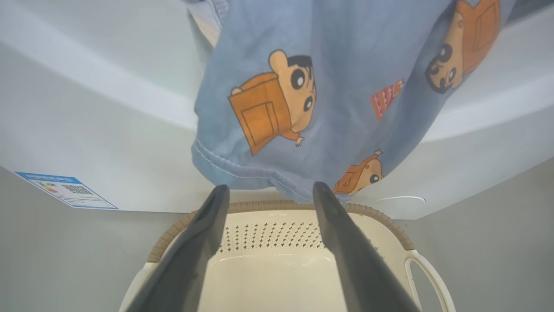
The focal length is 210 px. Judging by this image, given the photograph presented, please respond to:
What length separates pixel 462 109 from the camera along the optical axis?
162 millimetres

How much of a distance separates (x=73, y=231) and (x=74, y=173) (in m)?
0.160

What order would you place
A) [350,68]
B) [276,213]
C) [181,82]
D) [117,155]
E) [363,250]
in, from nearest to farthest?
1. [363,250]
2. [350,68]
3. [181,82]
4. [117,155]
5. [276,213]

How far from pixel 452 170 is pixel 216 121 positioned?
262mm

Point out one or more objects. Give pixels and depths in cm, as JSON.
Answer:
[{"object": "blue label sticker", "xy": [65, 190], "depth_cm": 23.4}]

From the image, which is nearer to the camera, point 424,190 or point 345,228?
point 345,228

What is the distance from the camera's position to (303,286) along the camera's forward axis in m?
0.305

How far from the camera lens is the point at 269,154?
11.7 centimetres

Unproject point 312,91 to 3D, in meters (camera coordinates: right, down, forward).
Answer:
(0.017, -0.028, 0.101)

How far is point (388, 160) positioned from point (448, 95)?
2.27 inches

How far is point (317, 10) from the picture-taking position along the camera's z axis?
0.274ft

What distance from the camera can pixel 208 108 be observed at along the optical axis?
89 millimetres

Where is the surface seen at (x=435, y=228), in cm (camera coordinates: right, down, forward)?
(30.8, 15.4, 40.4)

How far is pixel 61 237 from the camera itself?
0.943 ft

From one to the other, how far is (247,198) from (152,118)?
127 mm

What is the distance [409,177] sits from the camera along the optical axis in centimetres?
23.9

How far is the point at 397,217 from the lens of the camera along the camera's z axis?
14.91 inches

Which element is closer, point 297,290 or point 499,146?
point 499,146
